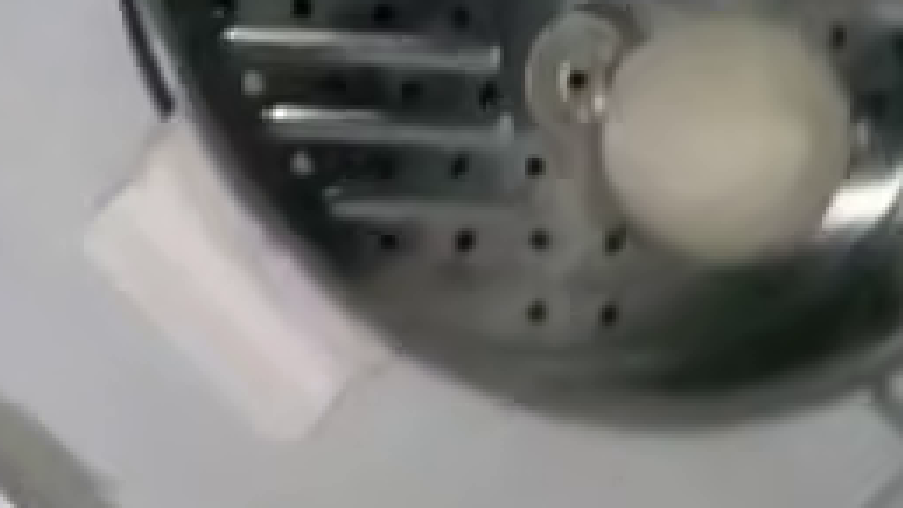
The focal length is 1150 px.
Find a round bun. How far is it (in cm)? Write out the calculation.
Position in the image: (729, 106)
Endpoints: (726, 15), (726, 264)
Size in the image = 264 − 15 = 249 px
Real size ≈ 7.4 cm
Distance from the camera = focal length × real size ÷ size in the image = 1150 × 7.4 ÷ 249 = 34.2 cm
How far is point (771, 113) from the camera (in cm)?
32.3
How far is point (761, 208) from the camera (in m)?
0.336
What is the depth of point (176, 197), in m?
0.292
